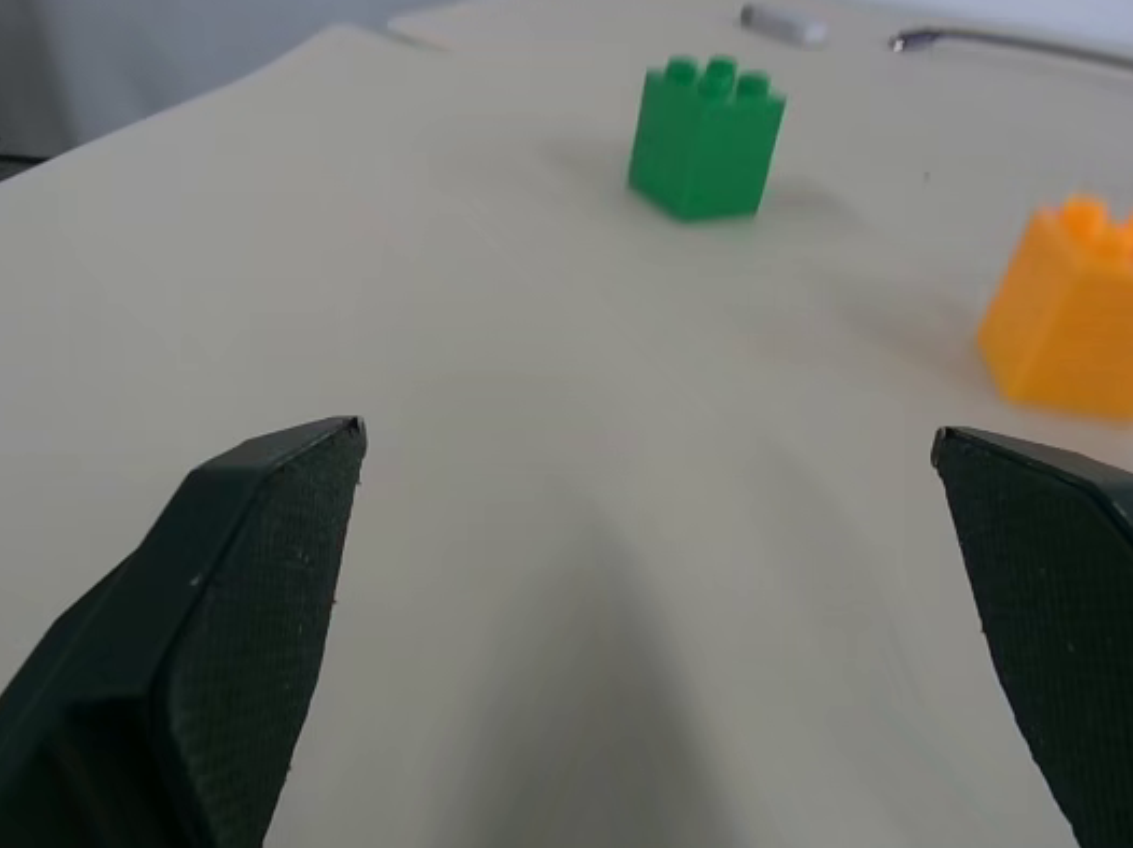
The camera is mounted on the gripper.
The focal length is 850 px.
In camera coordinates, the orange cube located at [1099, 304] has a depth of 20.1 centimetres.
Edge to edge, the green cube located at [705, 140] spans 4.6 centimetres.
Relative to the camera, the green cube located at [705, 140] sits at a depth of 26.8 centimetres.
